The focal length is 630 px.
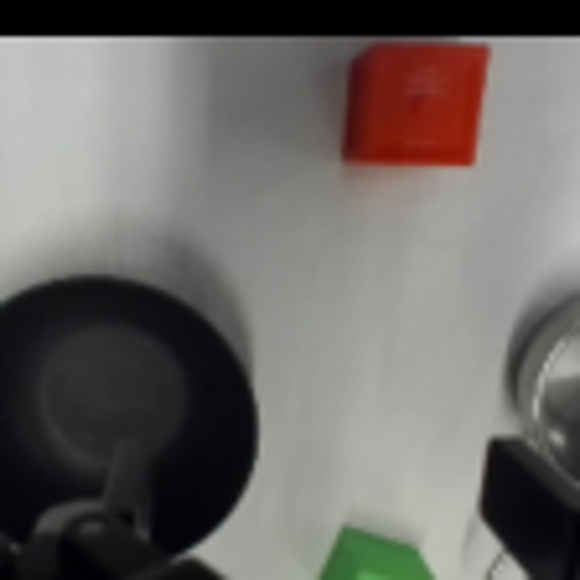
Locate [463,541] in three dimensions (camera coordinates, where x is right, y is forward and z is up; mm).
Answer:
(120, 437, -176)

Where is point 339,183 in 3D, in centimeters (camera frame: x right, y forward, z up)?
(2.7, 38.6, 6.1)

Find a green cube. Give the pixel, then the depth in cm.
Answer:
(380, 572), 38.5 cm

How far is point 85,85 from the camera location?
1.180 ft

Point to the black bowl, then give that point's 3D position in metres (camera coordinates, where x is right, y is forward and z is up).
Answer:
[100, 411], at (-0.122, 0.388, -0.078)

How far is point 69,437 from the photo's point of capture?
0.388m

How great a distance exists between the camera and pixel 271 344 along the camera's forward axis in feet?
1.304

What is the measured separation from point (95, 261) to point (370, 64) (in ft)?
0.612

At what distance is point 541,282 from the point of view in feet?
1.348

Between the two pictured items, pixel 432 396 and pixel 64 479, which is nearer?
pixel 64 479

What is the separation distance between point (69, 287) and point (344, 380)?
0.183m

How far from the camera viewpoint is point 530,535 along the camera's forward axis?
0.432ft

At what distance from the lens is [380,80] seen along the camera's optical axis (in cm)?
33.0

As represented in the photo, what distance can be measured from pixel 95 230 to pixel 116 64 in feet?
0.304

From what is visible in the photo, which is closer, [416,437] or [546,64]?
[546,64]

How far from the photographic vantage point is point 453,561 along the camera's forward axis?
439mm

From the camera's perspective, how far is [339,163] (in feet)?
1.260

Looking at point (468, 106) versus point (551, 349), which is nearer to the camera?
point (468, 106)

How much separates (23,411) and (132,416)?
0.226 feet

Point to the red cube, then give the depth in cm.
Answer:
(416,106), 33.4 cm
